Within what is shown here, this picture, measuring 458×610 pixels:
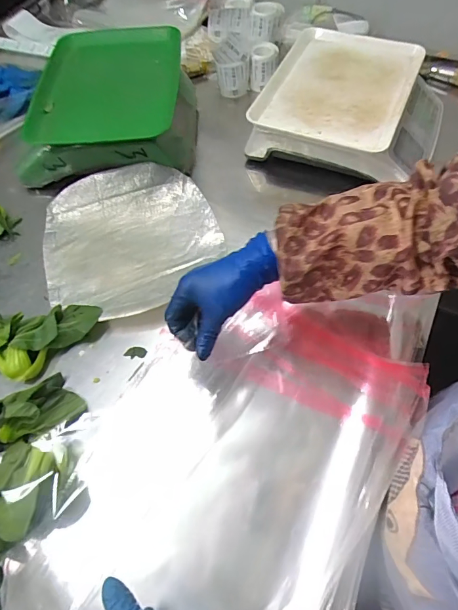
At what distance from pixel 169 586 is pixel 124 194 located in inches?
20.10

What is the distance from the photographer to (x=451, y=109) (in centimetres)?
80.8

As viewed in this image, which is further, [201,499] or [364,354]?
[364,354]

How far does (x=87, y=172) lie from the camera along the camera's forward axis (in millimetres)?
612

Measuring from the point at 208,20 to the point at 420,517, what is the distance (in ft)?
3.023

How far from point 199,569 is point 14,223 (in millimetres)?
555

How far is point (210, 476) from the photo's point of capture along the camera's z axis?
419 mm

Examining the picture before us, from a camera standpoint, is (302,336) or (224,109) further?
(224,109)

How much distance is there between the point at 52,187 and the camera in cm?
64.3

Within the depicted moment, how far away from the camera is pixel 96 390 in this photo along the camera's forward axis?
1.572 feet

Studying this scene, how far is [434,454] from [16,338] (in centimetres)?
46.4

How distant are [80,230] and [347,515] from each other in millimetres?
517

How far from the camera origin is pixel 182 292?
0.402 meters

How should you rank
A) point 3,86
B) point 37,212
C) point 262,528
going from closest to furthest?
point 262,528 → point 37,212 → point 3,86

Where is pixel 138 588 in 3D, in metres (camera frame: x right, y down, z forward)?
(-0.087, 0.271, 0.371)

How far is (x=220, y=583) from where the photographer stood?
0.372m

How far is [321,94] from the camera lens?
60.4 cm

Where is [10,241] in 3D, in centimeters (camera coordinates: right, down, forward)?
(-33.5, -9.7, 59.5)

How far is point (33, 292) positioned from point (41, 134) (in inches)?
9.71

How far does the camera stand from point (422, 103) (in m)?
0.640

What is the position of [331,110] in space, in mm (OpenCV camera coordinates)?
(154, -294, 587)

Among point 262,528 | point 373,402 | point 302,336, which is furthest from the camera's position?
point 302,336

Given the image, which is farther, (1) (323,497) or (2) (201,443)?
(2) (201,443)
